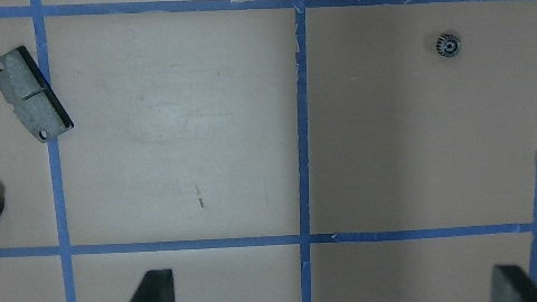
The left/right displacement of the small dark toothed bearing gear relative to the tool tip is 13.7 cm to the right.
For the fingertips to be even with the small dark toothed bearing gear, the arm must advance 34.4 cm.
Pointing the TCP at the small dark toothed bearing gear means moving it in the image up.
